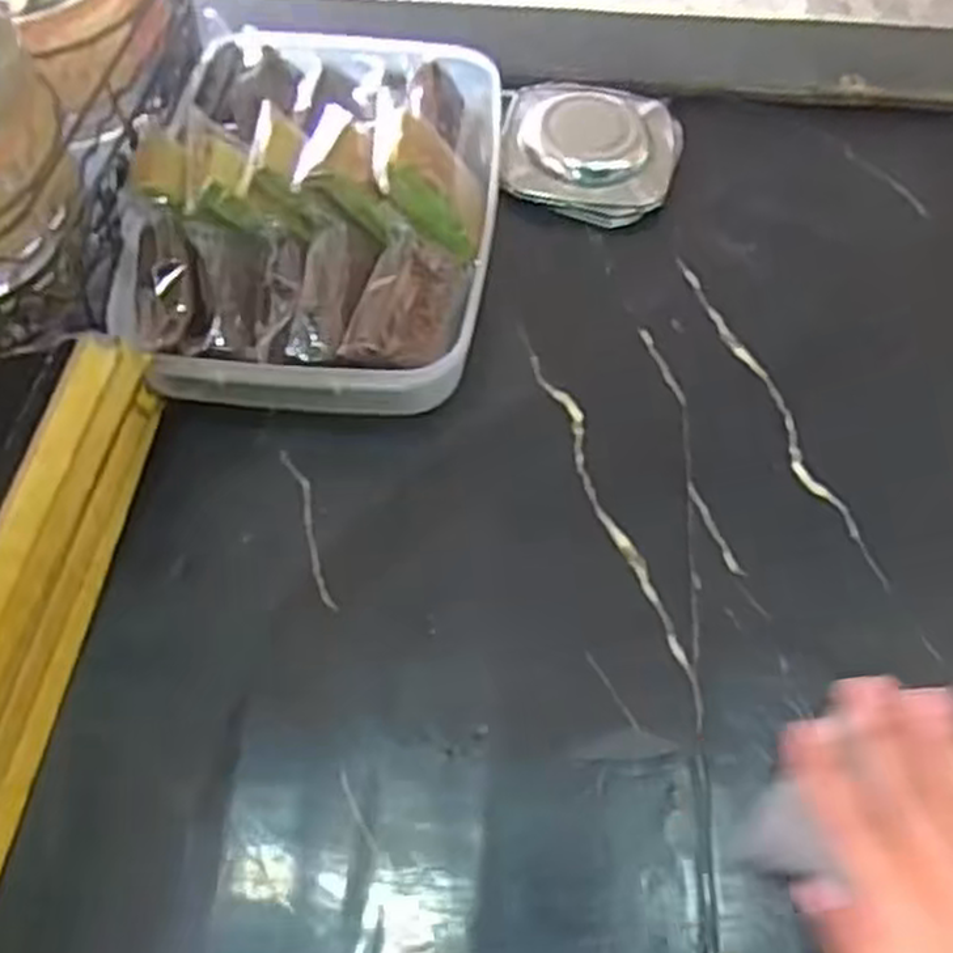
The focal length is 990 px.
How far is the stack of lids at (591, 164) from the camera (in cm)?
63.7
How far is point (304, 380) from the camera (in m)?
0.53
